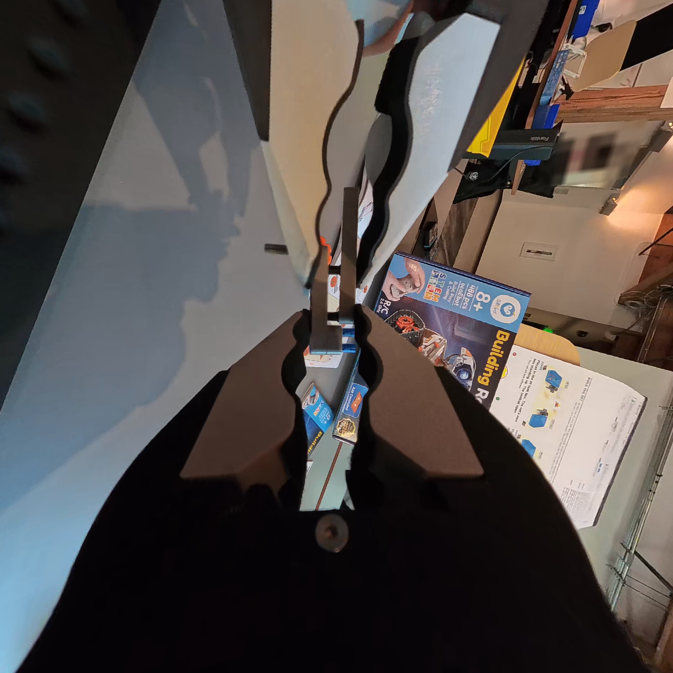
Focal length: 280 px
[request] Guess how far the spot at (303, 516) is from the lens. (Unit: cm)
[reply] 5.2 cm
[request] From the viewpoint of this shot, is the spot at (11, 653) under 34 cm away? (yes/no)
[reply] yes
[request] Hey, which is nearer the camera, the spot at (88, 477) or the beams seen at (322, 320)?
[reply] the beams seen at (322, 320)
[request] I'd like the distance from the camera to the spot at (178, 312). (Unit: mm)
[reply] 201 mm
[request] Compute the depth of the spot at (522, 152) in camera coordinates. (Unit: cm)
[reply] 60.9 cm
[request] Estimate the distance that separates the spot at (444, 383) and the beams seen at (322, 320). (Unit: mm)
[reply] 68 mm
